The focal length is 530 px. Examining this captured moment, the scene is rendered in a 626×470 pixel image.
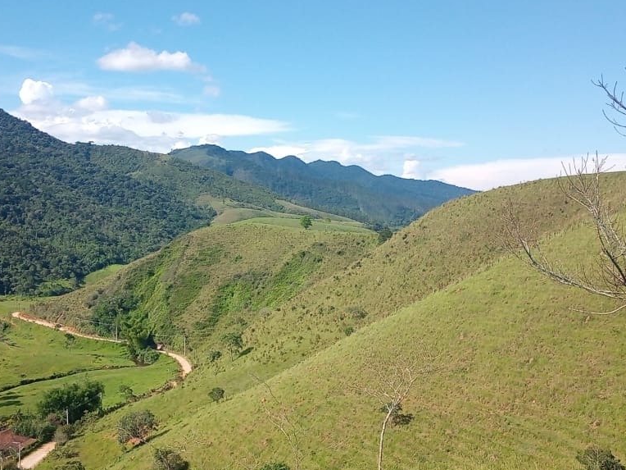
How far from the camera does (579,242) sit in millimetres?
40149

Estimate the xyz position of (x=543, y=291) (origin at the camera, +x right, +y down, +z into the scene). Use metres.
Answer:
(14.30, 3.64, 35.57)

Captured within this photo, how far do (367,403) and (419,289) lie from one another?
23594 millimetres

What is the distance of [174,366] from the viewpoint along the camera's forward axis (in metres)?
68.2

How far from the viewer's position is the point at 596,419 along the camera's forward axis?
24811 millimetres

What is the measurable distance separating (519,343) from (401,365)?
21.4 feet

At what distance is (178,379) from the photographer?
2287 inches

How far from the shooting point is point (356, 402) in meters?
29.5

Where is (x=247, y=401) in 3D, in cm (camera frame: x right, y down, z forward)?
(-434, 1086, 3373)

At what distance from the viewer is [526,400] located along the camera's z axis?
2690 cm

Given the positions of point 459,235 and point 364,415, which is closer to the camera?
point 364,415

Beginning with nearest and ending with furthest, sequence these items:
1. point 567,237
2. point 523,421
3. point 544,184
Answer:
1. point 523,421
2. point 567,237
3. point 544,184

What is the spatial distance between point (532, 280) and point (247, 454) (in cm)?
2263

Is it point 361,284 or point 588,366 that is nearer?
point 588,366

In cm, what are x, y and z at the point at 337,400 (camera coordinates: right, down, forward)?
(132, 938, 2998)

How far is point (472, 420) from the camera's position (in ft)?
85.8

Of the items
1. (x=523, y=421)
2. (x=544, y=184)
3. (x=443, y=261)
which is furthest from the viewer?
(x=544, y=184)

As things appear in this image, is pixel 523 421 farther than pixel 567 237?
No

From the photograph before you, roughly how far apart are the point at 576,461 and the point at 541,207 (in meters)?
40.8

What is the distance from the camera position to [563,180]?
65.4 m

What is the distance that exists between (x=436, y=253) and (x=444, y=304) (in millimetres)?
19072

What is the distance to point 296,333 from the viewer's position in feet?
171

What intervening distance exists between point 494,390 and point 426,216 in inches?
1653
